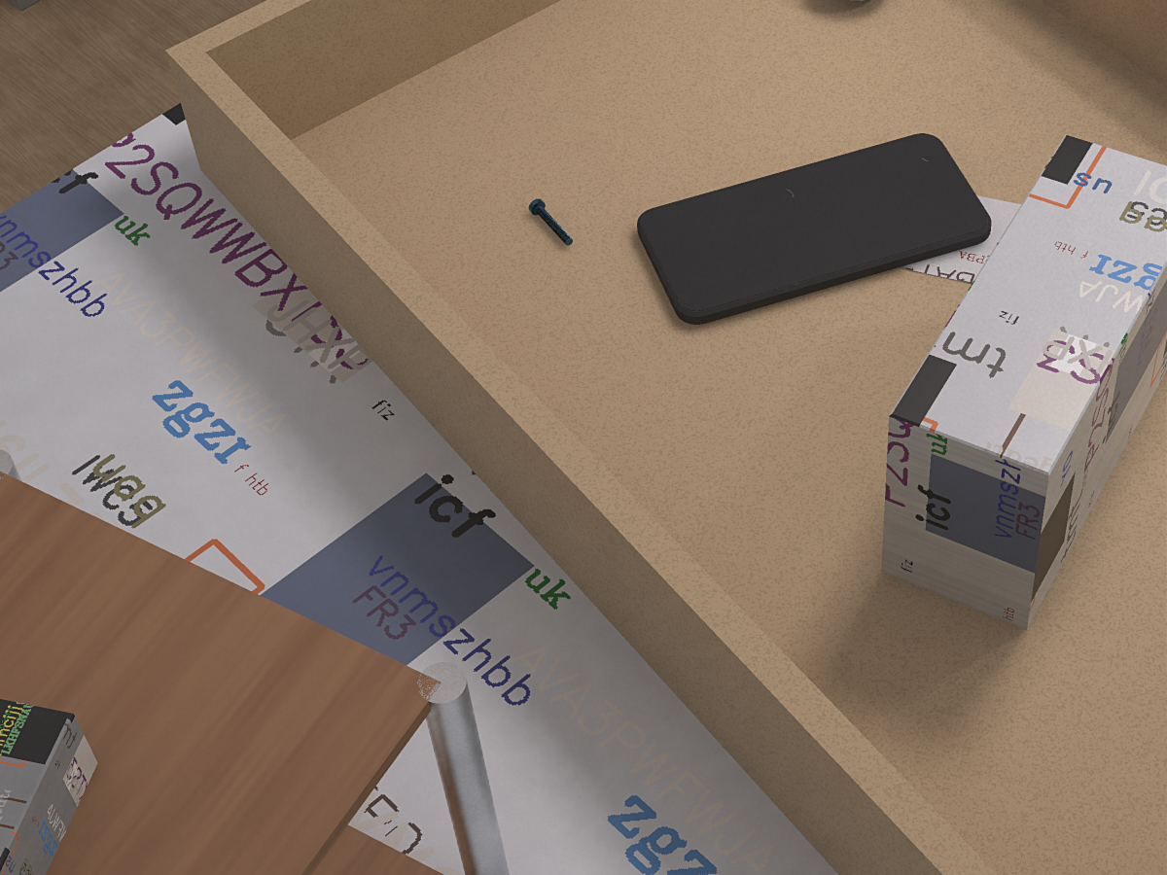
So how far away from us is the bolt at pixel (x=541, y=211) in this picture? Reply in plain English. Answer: The bolt at pixel (x=541, y=211) sits about 98.8 cm away.
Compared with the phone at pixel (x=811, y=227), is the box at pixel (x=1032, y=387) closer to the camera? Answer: yes
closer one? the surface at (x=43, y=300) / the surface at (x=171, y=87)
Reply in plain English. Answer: The surface at (x=43, y=300).
